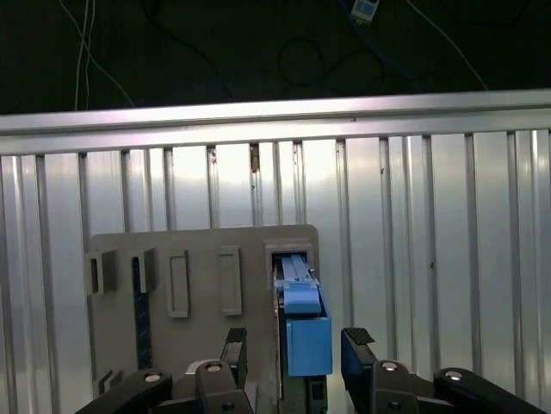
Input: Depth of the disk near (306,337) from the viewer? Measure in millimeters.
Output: Around 154 mm.
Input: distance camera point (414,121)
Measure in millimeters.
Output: Around 311 mm.
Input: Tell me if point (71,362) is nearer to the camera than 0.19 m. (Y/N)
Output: N.
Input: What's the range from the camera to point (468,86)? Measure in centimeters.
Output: Around 112.3 cm.
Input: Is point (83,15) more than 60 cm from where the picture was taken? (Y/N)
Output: Y.
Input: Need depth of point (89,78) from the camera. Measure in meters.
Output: Around 1.133 m.
